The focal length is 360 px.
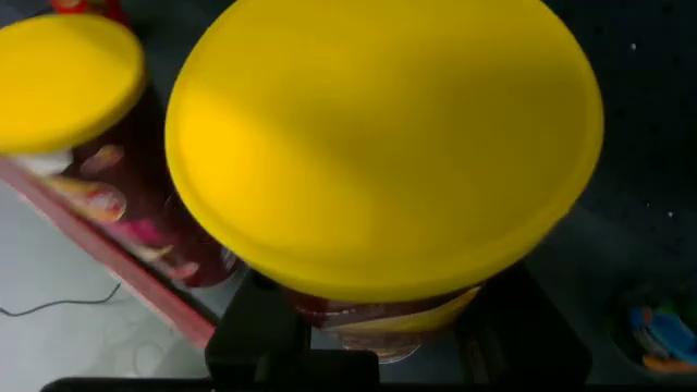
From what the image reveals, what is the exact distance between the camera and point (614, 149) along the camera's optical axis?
294mm

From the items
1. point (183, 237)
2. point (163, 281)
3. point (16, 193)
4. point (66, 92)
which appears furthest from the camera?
point (16, 193)

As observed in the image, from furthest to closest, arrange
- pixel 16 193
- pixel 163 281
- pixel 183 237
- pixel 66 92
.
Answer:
pixel 16 193
pixel 163 281
pixel 183 237
pixel 66 92

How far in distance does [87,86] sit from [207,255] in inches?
5.92

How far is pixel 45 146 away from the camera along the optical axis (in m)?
0.117

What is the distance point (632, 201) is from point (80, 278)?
0.515m

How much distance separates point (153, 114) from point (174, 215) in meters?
0.066

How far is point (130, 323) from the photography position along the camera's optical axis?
318mm

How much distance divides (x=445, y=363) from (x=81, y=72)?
0.286 meters

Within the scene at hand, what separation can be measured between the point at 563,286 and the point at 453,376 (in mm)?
131

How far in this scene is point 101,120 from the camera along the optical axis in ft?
0.407

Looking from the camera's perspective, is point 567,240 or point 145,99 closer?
point 145,99

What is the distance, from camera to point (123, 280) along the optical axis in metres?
0.320

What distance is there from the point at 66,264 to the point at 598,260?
50.1 centimetres

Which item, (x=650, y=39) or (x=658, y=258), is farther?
(x=658, y=258)

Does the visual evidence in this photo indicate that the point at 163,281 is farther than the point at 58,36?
Yes

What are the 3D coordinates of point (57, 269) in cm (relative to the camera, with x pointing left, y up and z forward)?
(27.9, -6.7, 34.6)

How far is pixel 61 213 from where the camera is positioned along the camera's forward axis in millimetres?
341

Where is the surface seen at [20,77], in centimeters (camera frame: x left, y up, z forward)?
(11.4, 4.3, 12.5)

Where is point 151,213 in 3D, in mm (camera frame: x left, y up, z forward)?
(99, -7, 182)

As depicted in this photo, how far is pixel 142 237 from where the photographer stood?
19.8cm

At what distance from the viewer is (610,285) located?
31.6 centimetres

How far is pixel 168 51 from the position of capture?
0.453 meters
